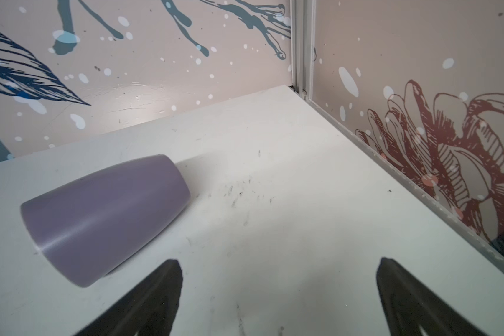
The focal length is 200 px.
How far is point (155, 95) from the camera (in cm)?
39.2
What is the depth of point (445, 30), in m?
0.21
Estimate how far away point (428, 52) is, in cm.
22.9
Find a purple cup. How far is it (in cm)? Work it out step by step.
Pixel: (105, 215)
Edges: (90, 174), (131, 256)
Apparent size = √((131 - 90)² + (256 - 174)²) = 92 px
Real size ≈ 8.1 cm
Depth = focal length · real size / apparent size = 200 · 8.1 / 92 = 17.6 cm
